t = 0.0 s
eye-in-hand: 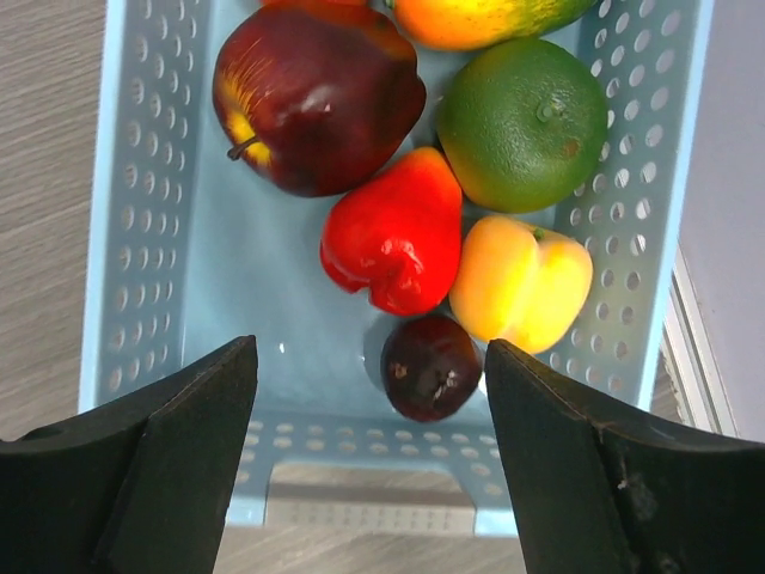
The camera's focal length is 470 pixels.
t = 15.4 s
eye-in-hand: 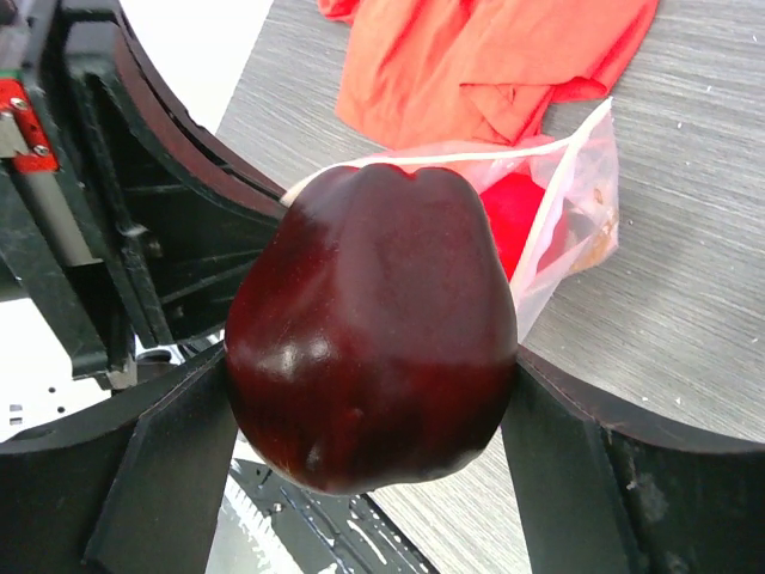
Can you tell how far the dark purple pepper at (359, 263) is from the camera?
I'd estimate 10.1 cm.
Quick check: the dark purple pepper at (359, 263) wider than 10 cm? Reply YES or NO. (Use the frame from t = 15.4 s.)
NO
